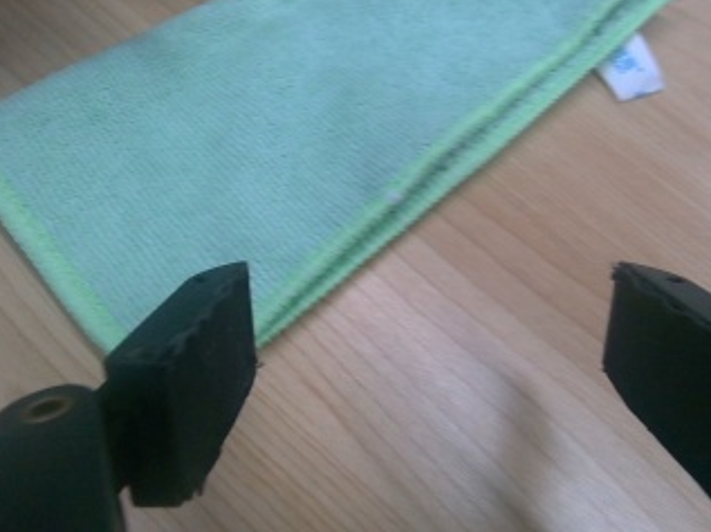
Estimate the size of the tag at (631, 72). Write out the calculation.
True size ≈ 2.2 cm
Edge pixels: (617, 50), (647, 95)
Apparent size = √((647 - 617)² + (95 - 50)²) = 54 px
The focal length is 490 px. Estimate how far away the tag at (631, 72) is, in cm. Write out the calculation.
Depth = focal length · true size / apparent size = 490 · 2.2 / 54 = 20.0 cm
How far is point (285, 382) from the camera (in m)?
0.130
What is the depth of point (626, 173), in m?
0.166
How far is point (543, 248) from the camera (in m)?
0.152
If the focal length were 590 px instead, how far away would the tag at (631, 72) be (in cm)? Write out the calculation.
Depth = focal length · true size / apparent size = 590 · 2.2 / 54 = 24.0 cm
